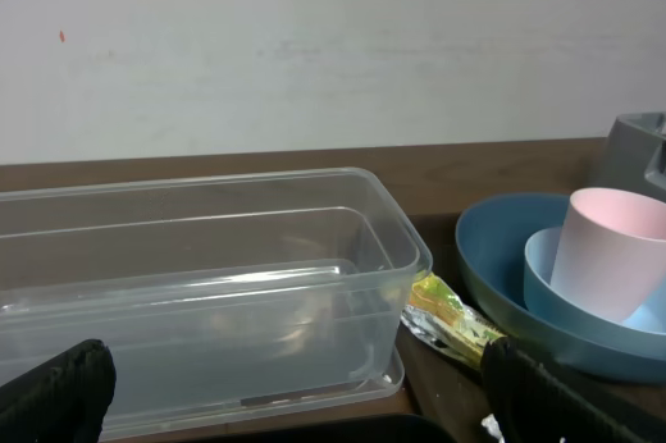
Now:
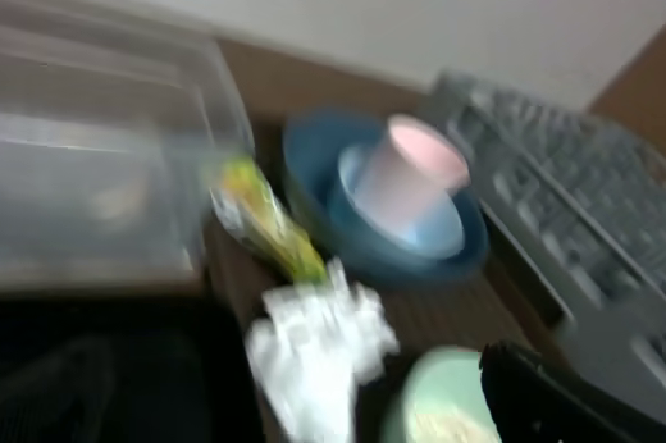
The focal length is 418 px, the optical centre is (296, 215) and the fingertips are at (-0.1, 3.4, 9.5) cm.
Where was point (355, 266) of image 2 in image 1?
[578, 363]
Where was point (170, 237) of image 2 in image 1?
[366, 361]
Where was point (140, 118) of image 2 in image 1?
[311, 247]
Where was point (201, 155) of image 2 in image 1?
[385, 281]
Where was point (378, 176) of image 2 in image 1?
[575, 256]
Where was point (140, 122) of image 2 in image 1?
[312, 251]
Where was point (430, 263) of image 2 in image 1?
out of view
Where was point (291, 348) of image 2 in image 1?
out of view
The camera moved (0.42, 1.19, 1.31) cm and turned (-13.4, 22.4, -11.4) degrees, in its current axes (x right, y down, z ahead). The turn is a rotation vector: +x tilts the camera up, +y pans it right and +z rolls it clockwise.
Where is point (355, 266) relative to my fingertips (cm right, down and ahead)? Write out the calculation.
In image 1: (578, 363)
Lens distortion: small, but there's too little parallax to triangulate reliably
Depth by eye: about 31.3 cm
Right of the camera = (x - centre x) * depth / focal length = (355 - 296) * 31.3 / 418 = 4.4 cm
Down from the camera = (y - centre y) * depth / focal length = (266 - 215) * 31.3 / 418 = 3.8 cm
From the fingertips = (right, down, depth) - fingertips = (4.4, 3.8, 31.3) - (-0.1, 3.4, 9.5) = (4.5, 0.4, 21.8) cm
Is that point where the fingertips would close? no
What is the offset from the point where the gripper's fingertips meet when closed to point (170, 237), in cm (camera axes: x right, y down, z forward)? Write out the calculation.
In image 1: (366, 361)
Lens distortion: small
With the camera's turn undone = (366, 361) rotated by (13.4, -22.4, 11.4) degrees = (181, 254)
Parallax in y = 254 - 237 = 17 px
Pixels from centre = 254 - 215 = 39 px
Depth = (focal length * move down - pixels from centre * move ahead) / parallax = (418 * 1.19 - 39 * 1.31) / 17 = (497.42 - 51.09) / 17 = 446.33 / 17 = 26.3 cm
Right of the camera = (x - centre x) * depth / focal length = (170 - 296) * 26.3 / 418 = -7.9 cm
Down from the camera = (y - centre y) * depth / focal length = (237 - 215) * 26.3 / 418 = 1.4 cm
From the fingertips = (right, down, depth) - fingertips = (-7.9, 1.4, 26.3) - (-0.1, 3.4, 9.5) = (-7.8, -2.0, 16.8) cm
Is that point where the fingertips would close? no
